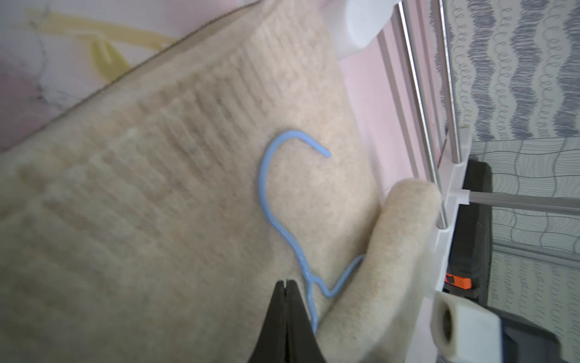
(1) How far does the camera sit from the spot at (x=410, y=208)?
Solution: 16.0 centimetres.
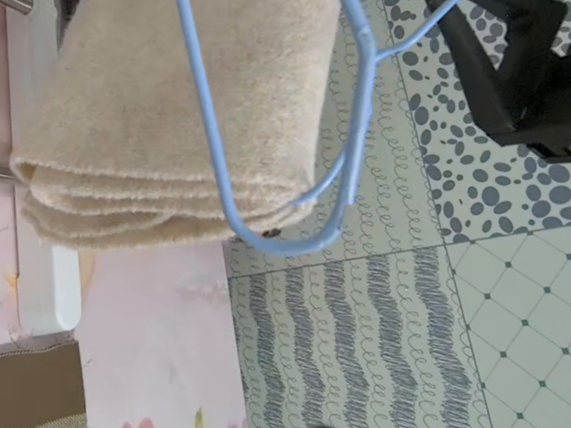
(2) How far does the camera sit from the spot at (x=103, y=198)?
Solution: 28.7 centimetres.
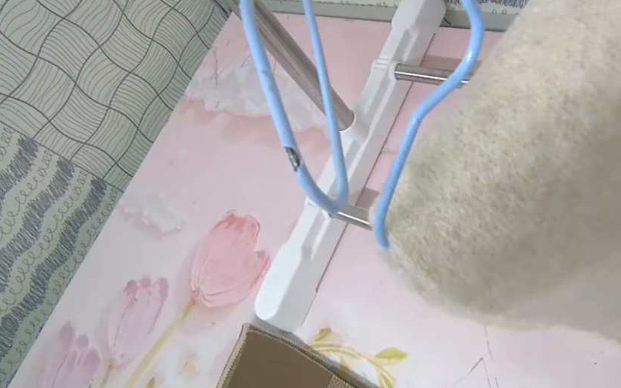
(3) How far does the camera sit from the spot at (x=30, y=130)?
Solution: 71.2 centimetres.
